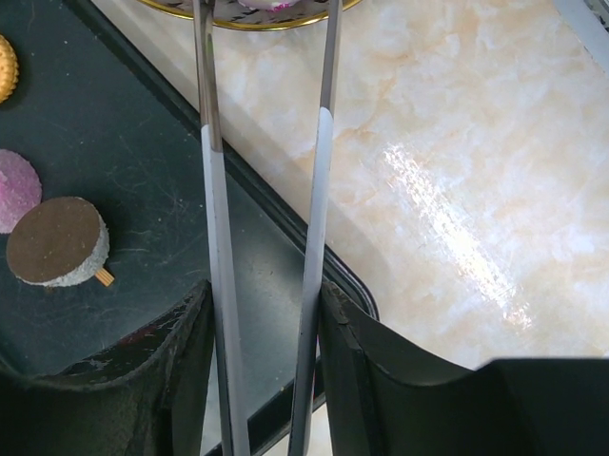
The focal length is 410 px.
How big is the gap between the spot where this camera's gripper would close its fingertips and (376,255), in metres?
0.117

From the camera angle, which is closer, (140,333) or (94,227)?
(140,333)

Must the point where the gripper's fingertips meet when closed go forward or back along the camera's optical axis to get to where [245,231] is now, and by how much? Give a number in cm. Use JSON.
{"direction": "forward", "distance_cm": 10.7}

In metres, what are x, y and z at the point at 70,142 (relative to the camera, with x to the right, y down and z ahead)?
(-0.153, -0.056, 0.260)

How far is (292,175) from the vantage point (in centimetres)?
25.1

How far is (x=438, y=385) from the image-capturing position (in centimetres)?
4.4

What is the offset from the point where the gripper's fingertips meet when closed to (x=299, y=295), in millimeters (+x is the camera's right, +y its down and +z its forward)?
(9, 21, 108)

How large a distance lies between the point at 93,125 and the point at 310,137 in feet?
0.461

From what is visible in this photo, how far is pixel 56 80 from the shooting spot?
10.11 inches

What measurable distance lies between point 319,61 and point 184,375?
8.12 inches

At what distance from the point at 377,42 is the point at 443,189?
9.4 cm

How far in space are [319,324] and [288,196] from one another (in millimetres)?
129

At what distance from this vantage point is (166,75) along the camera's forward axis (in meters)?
0.252

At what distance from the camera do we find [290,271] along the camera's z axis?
25.6 cm

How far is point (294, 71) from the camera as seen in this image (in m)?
0.245

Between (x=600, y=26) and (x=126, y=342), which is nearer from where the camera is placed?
(x=126, y=342)

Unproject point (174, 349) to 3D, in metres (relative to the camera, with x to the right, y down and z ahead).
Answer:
(-0.027, 0.025, 0.084)

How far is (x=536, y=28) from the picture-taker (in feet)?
0.765

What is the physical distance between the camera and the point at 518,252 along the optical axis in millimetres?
244

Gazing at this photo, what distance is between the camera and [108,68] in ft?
0.831

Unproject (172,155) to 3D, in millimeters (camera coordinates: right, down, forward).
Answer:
(-83, -46, 255)

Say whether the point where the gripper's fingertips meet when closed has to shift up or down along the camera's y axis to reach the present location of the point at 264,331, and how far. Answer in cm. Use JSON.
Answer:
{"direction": "down", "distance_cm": 4.4}

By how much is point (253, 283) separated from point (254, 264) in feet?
0.040

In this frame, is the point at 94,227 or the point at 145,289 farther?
the point at 145,289

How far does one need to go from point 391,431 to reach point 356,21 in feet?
0.770
